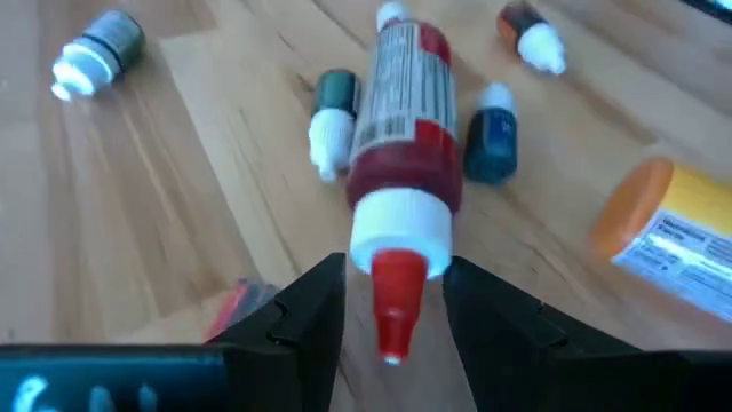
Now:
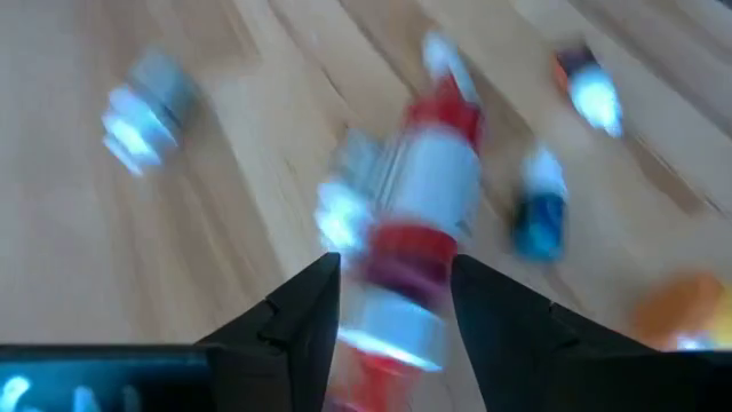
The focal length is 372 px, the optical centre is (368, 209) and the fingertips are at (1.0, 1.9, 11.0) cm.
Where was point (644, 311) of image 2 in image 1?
[601, 220]
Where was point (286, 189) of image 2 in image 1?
[235, 131]
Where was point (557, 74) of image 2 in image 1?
[505, 35]
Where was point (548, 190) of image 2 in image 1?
[502, 108]
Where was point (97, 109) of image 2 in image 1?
[48, 61]
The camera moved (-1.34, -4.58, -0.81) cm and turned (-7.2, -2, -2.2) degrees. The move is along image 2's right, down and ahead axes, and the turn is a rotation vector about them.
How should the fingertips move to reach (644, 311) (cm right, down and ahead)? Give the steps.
Match in image 1: (601, 220)
Lens distortion: small
Corrected for the turn = (601, 220) rotated by (7.2, 2, 2.2) degrees = (620, 182)
Disparity in y = 182 - 311 = -129 px
Pixels from centre = 182 - 209 = -27 px
Depth = (focal length * move down - pixels from centre * move ahead) / disparity = (372 * (-4.58) - (-27) * (-0.81)) / (-129) = (-1703.76 - 21.87) / (-129) = -1725.63 / (-129) = 13.4 cm
Right of the camera = (x - centre x) * depth / focal length = (644 - 368) * 13.4 / 372 = 9.9 cm
Down from the camera = (y - centre y) * depth / focal length = (311 - 209) * 13.4 / 372 = 3.7 cm
From the fingertips = (right, down, depth) - fingertips = (9.9, 3.7, 13.4) - (1.0, 1.9, 11.0) = (8.9, 1.8, 2.4) cm
Between the fingers? no
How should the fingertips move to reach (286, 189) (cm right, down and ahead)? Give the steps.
Match in image 1: (235, 131)
Lens distortion: small
Corrected for the turn = (235, 131) rotated by (7.2, 2, 2.2) degrees = (249, 77)
Disparity in y = 77 - 189 = -112 px
Pixels from centre = 77 - 209 = -132 px
Depth = (focal length * move down - pixels from centre * move ahead) / disparity = (372 * (-4.58) - (-132) * (-0.81)) / (-112) = (-1703.76 - 106.92) / (-112) = -1810.68 / (-112) = 16.2 cm
Right of the camera = (x - centre x) * depth / focal length = (286 - 368) * 16.2 / 372 = -3.6 cm
Down from the camera = (y - centre y) * depth / focal length = (189 - 209) * 16.2 / 372 = -0.9 cm
From the fingertips = (right, down, depth) - fingertips = (-3.6, -0.9, 16.2) - (1.0, 1.9, 11.0) = (-4.6, -2.8, 5.2) cm
Between the fingers? no
